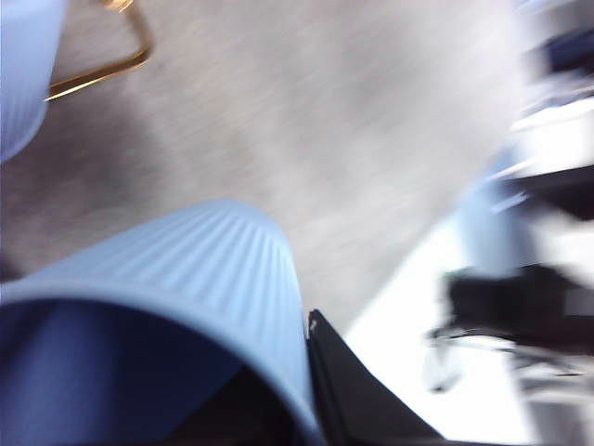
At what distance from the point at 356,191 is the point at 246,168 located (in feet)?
0.40

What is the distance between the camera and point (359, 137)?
385 millimetres

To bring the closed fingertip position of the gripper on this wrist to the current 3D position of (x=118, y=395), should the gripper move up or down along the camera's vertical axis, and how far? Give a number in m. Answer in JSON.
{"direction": "down", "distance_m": 0.027}

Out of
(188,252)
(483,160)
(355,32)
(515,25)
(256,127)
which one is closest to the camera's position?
(188,252)

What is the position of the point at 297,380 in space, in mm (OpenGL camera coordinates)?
(-1, -31, -83)

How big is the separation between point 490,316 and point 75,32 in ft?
1.35

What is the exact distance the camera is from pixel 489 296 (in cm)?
42.7

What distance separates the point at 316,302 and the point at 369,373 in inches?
10.24

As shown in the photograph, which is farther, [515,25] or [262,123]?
[515,25]

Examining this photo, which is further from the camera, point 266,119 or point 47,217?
point 266,119

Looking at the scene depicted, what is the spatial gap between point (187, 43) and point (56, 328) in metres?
0.21

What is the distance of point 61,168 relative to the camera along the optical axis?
0.22 metres

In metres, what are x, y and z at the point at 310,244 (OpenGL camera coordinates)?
(0.005, -0.017, -0.342)

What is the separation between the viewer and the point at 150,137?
0.837ft

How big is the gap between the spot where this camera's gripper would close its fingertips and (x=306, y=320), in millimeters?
222

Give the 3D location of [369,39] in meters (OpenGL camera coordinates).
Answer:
(0.062, 0.173, -0.398)

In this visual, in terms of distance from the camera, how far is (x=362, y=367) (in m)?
0.09

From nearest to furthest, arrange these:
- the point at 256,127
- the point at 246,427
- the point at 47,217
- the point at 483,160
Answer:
the point at 246,427, the point at 47,217, the point at 256,127, the point at 483,160

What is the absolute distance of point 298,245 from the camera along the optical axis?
332 mm

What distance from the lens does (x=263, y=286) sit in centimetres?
11.2

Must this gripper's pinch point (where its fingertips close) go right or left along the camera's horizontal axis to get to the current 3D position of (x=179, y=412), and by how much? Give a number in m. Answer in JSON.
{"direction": "left", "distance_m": 0.043}

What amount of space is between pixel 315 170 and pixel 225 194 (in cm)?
8.9

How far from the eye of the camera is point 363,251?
0.39 metres

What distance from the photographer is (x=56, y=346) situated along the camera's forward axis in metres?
0.13

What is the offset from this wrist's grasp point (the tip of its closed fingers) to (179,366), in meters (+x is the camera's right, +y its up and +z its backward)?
(-0.046, -0.022, -0.031)

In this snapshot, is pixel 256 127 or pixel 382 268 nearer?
pixel 256 127

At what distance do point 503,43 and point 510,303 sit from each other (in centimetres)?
39.2
